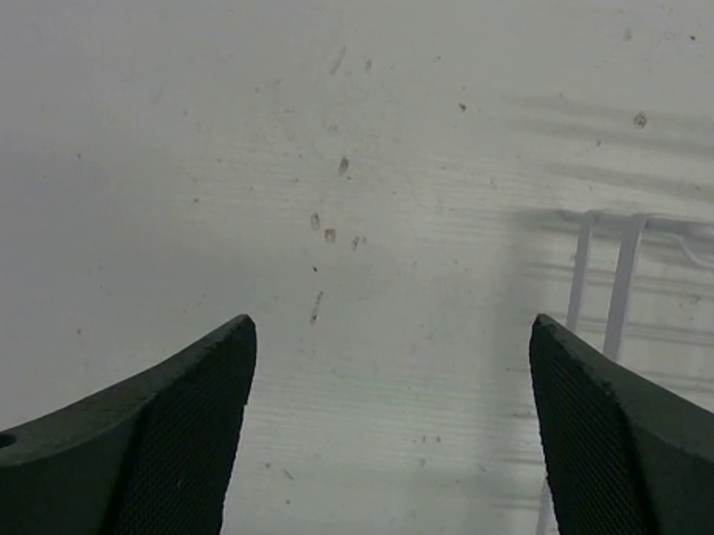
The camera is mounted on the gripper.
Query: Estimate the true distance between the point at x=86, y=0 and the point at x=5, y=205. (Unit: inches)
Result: 4.5 in
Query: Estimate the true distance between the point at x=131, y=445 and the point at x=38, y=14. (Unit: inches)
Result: 12.3 in
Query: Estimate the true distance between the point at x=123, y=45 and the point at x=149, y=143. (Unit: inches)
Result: 2.0 in
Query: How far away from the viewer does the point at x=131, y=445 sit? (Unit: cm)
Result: 9.1 cm
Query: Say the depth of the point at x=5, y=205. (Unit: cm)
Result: 33.6 cm
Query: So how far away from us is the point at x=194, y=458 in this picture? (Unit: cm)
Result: 11.5 cm
